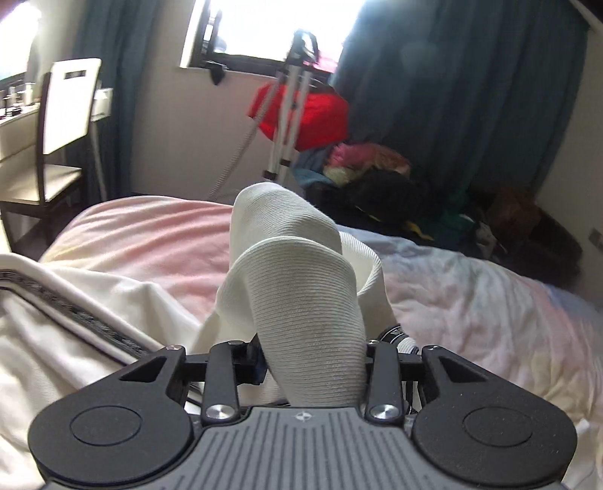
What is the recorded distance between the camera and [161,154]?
1381 mm

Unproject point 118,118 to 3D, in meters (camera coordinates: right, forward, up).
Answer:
(-1.041, 1.177, 0.816)

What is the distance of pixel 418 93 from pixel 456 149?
1.245 ft

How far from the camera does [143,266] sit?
0.303 meters

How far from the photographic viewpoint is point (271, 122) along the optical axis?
1.000 metres

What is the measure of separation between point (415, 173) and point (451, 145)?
380 millimetres

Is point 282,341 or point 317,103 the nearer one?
point 282,341

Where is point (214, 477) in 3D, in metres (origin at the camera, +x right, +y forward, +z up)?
(-0.017, 0.039, -0.040)

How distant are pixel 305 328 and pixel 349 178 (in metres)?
1.084

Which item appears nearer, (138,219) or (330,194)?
(138,219)

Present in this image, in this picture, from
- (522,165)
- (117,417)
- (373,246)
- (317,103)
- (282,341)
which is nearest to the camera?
(117,417)

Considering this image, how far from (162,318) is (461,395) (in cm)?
26.7

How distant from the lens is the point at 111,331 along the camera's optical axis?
197 mm

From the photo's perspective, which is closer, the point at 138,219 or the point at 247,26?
the point at 138,219

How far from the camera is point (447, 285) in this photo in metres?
0.462

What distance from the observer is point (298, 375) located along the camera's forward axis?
0.098 meters

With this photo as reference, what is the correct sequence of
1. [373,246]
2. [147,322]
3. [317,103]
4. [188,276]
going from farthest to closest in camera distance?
[317,103] > [373,246] > [188,276] > [147,322]

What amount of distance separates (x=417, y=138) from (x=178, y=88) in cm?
130.8

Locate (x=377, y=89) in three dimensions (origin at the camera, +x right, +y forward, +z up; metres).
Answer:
(0.359, 1.124, 0.834)

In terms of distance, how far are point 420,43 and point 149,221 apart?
1.425 m

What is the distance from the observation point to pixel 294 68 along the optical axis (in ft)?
2.378

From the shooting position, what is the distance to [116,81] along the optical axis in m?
1.035

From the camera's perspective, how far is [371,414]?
6.0cm
